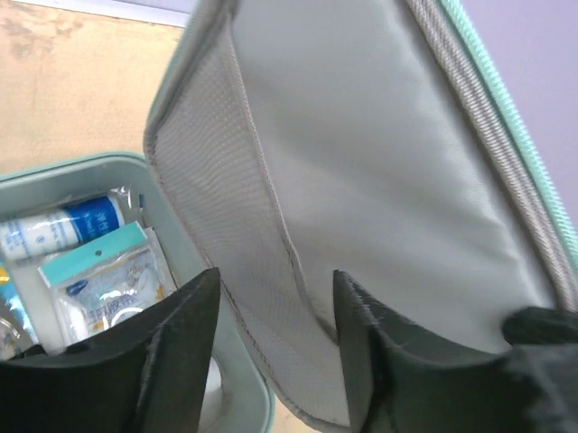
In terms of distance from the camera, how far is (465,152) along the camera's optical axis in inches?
4.15

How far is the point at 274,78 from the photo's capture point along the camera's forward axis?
0.138 meters

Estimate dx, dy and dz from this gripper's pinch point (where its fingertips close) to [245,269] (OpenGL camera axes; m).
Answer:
(-0.024, -0.008, -0.080)

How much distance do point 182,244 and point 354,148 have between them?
0.219 meters

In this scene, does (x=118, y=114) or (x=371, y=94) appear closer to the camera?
(x=371, y=94)

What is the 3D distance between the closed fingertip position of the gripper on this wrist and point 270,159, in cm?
5.4

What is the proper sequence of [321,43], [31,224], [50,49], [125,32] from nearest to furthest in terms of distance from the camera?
1. [321,43]
2. [31,224]
3. [50,49]
4. [125,32]

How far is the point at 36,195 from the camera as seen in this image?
9.81 inches

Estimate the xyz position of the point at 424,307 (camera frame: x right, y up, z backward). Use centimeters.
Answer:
(5.1, -3.5, -13.8)

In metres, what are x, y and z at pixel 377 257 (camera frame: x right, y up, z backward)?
(0.034, -0.016, -0.144)

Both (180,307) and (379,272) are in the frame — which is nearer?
(180,307)

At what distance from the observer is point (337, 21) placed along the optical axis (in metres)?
0.114

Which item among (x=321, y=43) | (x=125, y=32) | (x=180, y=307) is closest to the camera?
(x=180, y=307)

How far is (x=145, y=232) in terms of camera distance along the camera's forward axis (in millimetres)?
312

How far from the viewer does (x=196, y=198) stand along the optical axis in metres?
0.225

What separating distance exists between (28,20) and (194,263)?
0.277 metres

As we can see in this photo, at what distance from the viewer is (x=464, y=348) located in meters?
0.072

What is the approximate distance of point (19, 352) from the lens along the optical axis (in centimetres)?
24.5

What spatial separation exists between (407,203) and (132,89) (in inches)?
13.59

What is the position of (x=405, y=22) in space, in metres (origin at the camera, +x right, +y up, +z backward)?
(0.032, 0.057, -0.101)

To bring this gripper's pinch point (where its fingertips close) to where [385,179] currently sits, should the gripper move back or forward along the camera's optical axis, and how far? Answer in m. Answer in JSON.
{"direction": "back", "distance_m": 0.020}

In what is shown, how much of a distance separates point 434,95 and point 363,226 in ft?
0.188

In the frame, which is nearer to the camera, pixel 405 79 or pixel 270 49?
pixel 405 79

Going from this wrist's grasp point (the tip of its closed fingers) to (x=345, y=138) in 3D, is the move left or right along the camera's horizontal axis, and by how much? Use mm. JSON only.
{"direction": "right", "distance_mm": 27}

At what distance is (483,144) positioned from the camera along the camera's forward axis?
0.101m

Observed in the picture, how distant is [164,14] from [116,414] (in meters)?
0.470

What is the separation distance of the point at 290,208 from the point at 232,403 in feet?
0.774
